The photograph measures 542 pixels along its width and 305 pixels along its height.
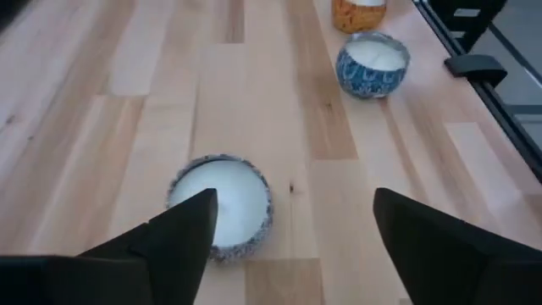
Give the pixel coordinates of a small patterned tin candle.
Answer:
(222, 202)

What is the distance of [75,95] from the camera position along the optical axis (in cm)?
23.3

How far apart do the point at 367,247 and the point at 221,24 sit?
0.27 m

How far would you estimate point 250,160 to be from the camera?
20.6 cm

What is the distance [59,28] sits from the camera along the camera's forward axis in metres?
0.28

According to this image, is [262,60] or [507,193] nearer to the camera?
[507,193]

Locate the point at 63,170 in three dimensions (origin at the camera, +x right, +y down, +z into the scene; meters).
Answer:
(-0.148, 0.011, 0.192)

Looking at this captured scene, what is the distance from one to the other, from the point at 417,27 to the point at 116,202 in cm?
36.2

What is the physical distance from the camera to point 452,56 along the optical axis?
296mm

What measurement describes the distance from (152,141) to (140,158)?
17 mm

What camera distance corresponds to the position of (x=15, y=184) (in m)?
0.18

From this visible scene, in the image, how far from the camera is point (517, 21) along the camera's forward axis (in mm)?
1872

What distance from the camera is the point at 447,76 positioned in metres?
0.28

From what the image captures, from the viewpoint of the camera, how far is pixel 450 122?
23.9 centimetres

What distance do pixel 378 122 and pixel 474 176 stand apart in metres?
0.08

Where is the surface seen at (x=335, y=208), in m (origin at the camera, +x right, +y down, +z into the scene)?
(0.043, 0.037, 0.188)

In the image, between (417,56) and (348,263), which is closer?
(348,263)

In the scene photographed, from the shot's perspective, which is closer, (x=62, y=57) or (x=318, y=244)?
(x=318, y=244)
